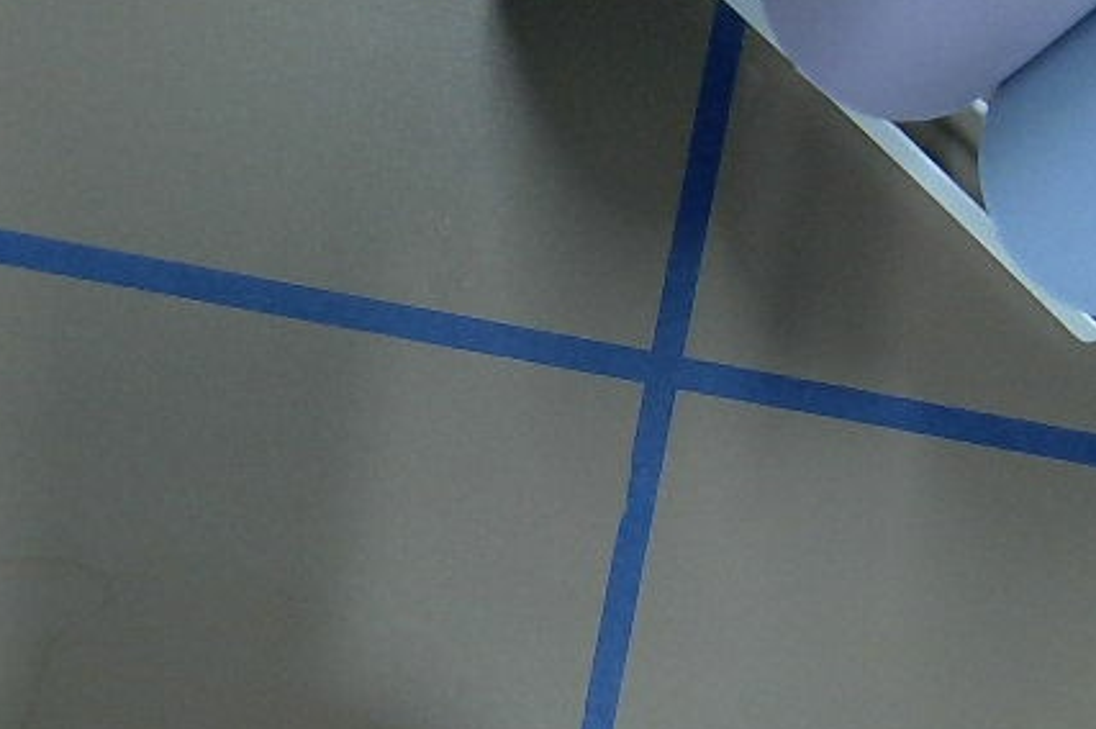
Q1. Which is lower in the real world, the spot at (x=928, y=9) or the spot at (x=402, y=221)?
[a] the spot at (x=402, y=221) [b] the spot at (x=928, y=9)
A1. [a]

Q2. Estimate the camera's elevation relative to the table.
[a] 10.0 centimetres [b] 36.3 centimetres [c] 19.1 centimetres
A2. [b]

